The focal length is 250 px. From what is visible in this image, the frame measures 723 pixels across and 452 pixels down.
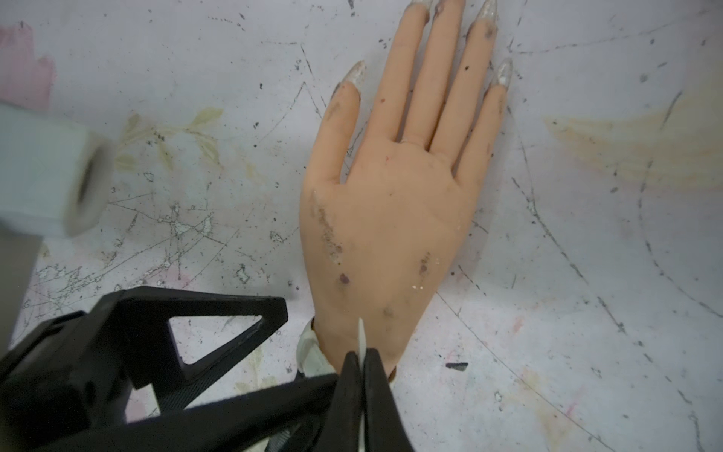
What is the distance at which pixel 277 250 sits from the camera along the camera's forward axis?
0.180 metres

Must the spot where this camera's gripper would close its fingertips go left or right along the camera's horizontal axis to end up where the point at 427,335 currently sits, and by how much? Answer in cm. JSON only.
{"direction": "right", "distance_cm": 4.2}

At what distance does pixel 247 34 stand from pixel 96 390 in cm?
20.3

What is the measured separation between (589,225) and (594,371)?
2.87 inches

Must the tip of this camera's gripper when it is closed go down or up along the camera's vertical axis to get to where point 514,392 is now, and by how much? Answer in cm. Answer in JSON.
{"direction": "down", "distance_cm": 4.0}

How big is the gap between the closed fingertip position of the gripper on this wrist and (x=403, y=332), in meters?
0.036

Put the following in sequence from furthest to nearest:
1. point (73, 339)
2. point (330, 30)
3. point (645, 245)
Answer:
point (330, 30) → point (645, 245) → point (73, 339)

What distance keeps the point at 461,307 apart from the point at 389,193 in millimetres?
80

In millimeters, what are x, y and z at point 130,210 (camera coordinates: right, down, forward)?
(-191, -8, 212)

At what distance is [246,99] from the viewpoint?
182 mm

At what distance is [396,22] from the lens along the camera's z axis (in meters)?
0.155

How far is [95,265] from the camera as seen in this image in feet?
0.734

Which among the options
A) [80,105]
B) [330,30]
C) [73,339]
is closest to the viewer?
[73,339]

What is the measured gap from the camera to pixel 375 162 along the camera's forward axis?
0.418 ft

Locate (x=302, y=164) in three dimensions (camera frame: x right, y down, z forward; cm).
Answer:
(-3.8, -3.6, 17.3)

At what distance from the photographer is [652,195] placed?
0.127 metres

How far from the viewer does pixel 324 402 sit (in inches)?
3.53

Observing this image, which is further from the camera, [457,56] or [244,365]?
[244,365]

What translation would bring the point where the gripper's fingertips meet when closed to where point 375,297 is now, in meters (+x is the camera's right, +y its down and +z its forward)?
(0.008, -0.017, 0.025)

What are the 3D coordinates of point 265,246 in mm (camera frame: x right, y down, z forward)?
(-66, 17, 182)

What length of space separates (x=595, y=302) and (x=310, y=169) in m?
0.163

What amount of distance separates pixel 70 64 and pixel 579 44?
388mm

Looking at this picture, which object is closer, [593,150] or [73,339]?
[73,339]

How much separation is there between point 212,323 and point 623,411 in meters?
0.260

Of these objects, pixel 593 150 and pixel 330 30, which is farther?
pixel 330 30

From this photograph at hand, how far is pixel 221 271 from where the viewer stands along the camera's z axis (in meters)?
0.192

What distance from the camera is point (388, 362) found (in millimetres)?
125
